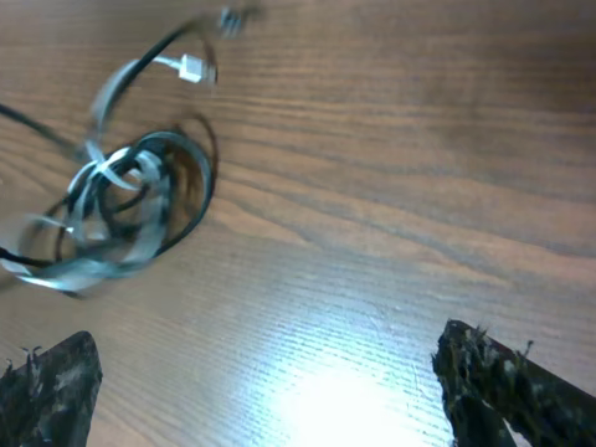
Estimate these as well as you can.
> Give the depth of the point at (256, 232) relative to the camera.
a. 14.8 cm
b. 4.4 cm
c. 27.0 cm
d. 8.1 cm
c
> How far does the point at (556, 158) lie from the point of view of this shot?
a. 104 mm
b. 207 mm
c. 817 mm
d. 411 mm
b
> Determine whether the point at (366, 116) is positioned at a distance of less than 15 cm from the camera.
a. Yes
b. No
b
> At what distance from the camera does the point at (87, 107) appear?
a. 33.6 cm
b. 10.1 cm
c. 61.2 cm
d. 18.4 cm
a
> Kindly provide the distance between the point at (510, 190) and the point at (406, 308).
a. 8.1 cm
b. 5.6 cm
a
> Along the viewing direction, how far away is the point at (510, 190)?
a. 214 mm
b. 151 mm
a
